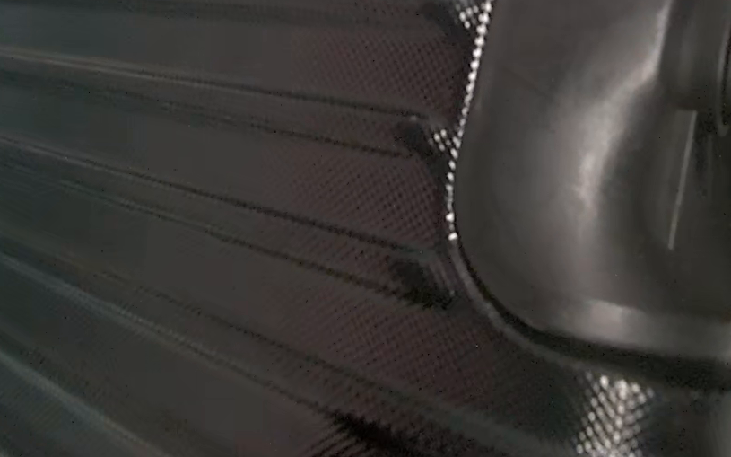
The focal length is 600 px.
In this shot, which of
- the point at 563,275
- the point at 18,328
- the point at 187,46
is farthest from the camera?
the point at 18,328

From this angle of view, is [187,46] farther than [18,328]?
No

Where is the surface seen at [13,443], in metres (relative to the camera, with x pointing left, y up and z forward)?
(0.080, -0.047, 0.169)

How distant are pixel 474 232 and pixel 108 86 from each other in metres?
0.100

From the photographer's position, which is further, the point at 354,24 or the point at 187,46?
the point at 187,46

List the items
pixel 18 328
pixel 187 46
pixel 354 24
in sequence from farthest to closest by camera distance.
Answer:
pixel 18 328 → pixel 187 46 → pixel 354 24

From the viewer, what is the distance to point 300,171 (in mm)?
116

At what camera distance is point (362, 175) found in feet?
0.351

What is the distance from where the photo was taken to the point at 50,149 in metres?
0.165

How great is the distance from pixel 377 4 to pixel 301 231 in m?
0.041

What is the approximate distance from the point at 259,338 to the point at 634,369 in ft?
0.224

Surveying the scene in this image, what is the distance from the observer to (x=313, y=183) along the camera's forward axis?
11.4 centimetres

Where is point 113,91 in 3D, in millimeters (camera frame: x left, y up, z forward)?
(55, 30, 151)

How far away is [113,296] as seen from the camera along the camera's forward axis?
0.485 ft

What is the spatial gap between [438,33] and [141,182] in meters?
0.076

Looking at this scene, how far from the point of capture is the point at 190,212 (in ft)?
0.436

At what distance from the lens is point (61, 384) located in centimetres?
15.8

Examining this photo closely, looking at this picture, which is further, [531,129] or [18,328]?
[18,328]

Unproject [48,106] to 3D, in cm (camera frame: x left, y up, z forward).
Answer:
(7.5, 2.9, 16.9)

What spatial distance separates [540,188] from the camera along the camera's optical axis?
0.088m

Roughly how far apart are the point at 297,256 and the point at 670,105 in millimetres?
69

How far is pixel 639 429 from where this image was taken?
80 millimetres
